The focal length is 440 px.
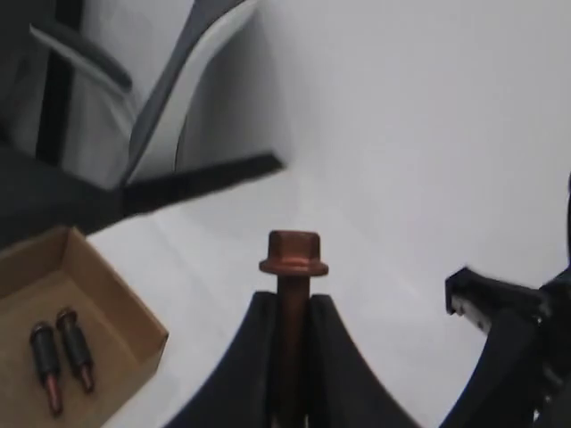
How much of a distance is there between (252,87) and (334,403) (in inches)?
25.08

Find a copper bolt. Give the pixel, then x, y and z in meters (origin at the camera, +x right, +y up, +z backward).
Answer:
[293, 260], at (0.002, -0.016, -0.109)

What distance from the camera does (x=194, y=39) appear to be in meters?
0.478

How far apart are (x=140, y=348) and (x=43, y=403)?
0.238ft

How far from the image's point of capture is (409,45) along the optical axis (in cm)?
53.0

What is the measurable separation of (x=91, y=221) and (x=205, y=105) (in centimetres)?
34.1

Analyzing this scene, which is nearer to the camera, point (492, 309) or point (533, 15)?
point (492, 309)

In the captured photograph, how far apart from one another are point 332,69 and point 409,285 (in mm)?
307

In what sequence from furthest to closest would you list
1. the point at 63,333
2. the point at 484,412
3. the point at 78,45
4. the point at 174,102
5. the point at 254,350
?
the point at 78,45 > the point at 174,102 > the point at 63,333 > the point at 484,412 > the point at 254,350

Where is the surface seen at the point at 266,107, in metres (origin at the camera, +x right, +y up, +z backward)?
(-0.030, 0.133, -0.670)

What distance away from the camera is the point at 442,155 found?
529mm

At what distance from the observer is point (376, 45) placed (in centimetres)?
55.4

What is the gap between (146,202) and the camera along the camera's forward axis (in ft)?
1.684

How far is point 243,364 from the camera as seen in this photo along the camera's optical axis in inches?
3.34

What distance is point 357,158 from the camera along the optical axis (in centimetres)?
59.5

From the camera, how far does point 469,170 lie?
51.3 cm

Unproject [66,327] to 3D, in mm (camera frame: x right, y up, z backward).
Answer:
(-168, -101, -340)

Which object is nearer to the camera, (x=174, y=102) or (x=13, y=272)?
(x=13, y=272)
